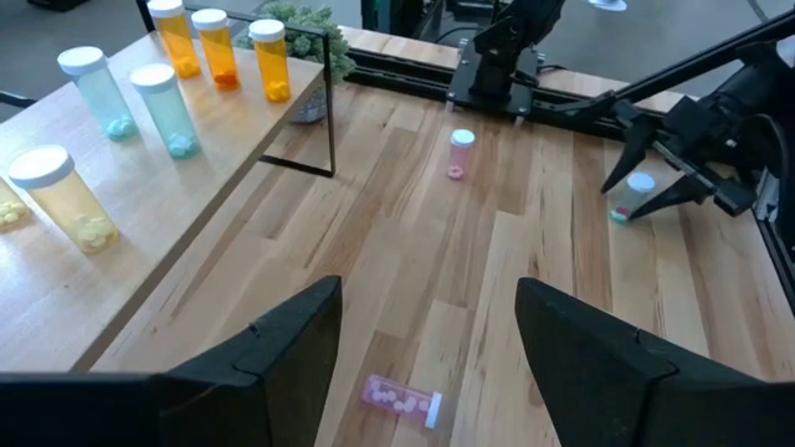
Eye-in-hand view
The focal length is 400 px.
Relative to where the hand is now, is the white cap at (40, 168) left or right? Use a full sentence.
The lateral correction needed for the white cap at (40, 168) is to the left.
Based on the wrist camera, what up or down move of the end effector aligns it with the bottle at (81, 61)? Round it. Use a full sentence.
On the wrist cam picture, the bottle at (81, 61) is away from where the fingers aim, vertically, by 7 cm up.
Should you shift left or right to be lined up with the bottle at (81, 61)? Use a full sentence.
Relative to the end effector, the bottle at (81, 61) falls on the left.
